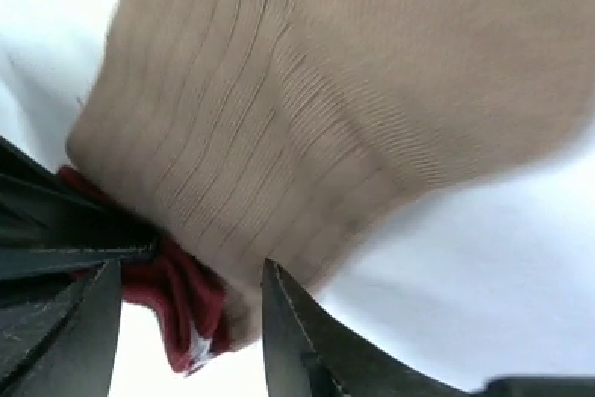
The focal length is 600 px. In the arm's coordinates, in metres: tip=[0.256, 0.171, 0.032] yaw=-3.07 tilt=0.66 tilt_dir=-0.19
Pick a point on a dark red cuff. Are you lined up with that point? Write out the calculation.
Dark red cuff: at (176, 285)
Where the gripper would land if lowered vertically: (228, 239)
Gap right in the picture ≈ -0.011 m
Gap up in the picture ≈ -0.017 m
Picture right, in the arm's axes = (cos(yaw), sin(yaw)) = (cos(-3.07), sin(-3.07)) = (-0.997, -0.072)
Picture up, in the arm's axes = (-sin(yaw), cos(yaw)) = (0.072, -0.997)
Move = gap right × picture right + gap up × picture up = -0.011 × (-0.997, -0.072) + (-0.017) × (0.072, -0.997) = (0.010, 0.018) m
New position = tip + move = (0.256, 0.171) + (0.010, 0.018) = (0.266, 0.189) m
Length of the move = √(0.010² + 0.018²) = 0.021 m
Lined up (within 0.02 m)? 0.021 ≥ 0.02, so no
